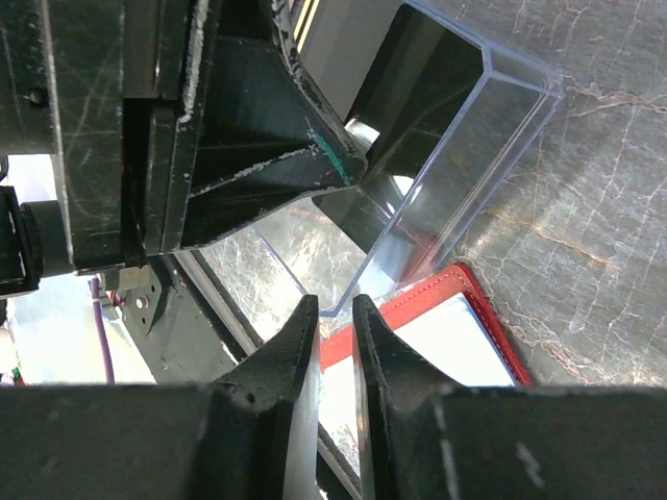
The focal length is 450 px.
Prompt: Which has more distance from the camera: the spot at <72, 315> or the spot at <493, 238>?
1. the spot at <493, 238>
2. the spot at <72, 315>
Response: 2

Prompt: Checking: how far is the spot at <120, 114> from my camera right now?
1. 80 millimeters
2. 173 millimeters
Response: 1

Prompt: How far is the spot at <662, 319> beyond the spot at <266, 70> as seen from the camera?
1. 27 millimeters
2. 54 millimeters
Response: 1

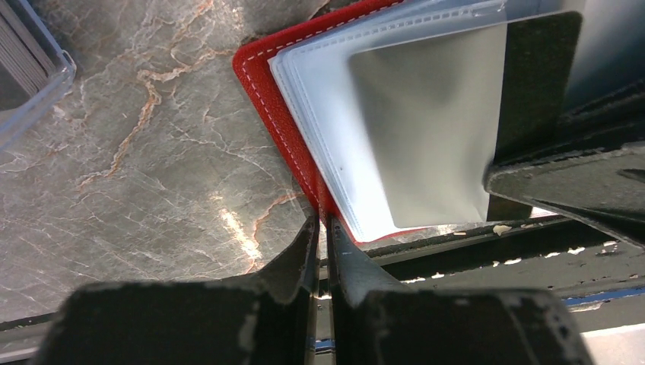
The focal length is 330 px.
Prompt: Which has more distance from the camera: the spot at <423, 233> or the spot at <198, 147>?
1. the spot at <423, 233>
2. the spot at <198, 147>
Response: 1

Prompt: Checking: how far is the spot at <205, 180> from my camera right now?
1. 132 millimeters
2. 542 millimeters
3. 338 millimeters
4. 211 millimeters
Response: 1

